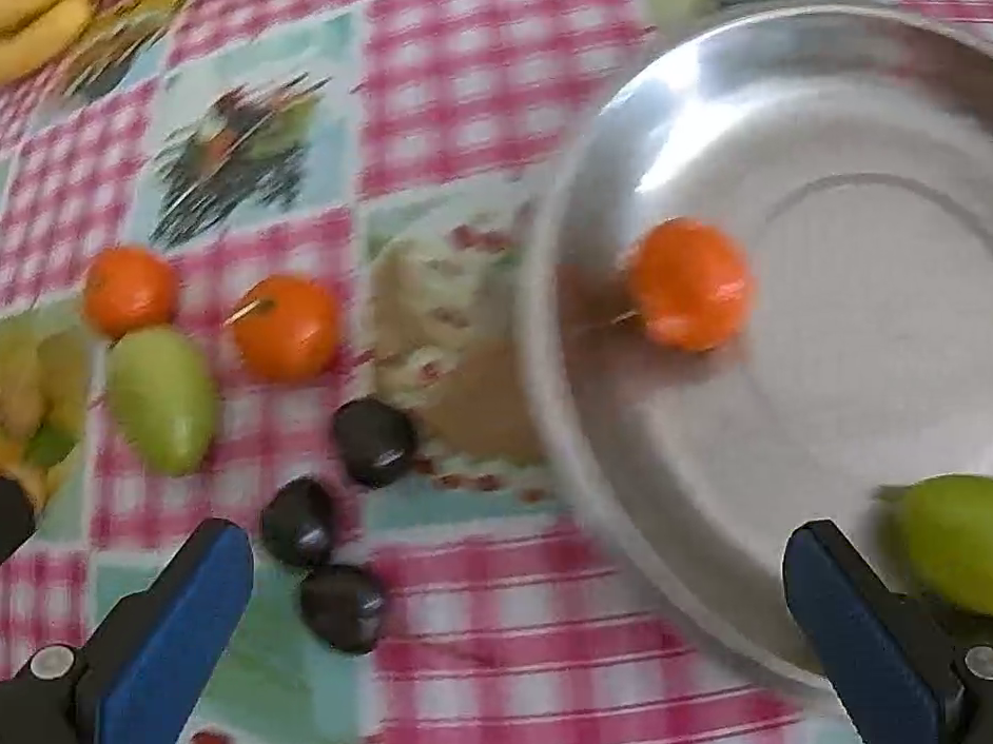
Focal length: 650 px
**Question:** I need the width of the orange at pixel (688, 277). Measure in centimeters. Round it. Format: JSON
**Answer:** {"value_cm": 3}

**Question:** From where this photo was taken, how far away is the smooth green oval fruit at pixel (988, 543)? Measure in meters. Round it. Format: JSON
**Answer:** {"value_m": 0.12}

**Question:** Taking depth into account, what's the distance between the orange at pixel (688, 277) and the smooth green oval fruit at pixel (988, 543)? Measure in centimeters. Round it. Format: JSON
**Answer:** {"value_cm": 11}

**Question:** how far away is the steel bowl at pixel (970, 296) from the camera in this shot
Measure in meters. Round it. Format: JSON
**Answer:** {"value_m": 0.18}

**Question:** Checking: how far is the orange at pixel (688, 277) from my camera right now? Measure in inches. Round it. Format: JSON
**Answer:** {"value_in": 6}

